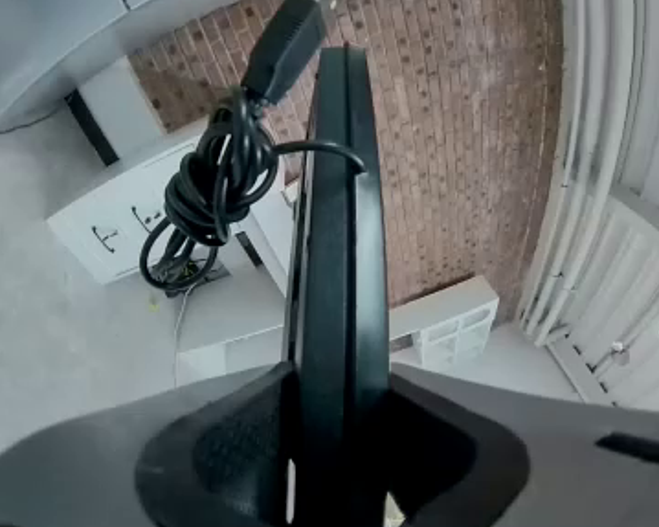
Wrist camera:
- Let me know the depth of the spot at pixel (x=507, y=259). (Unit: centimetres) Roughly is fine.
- 217 centimetres
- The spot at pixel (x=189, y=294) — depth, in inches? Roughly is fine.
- 59 inches
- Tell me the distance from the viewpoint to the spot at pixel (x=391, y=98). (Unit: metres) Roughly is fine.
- 1.16 metres
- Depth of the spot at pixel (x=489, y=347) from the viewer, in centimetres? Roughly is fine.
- 283 centimetres
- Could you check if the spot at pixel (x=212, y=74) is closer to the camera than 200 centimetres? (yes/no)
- yes
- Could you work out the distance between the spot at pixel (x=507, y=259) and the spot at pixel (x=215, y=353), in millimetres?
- 2337 millimetres
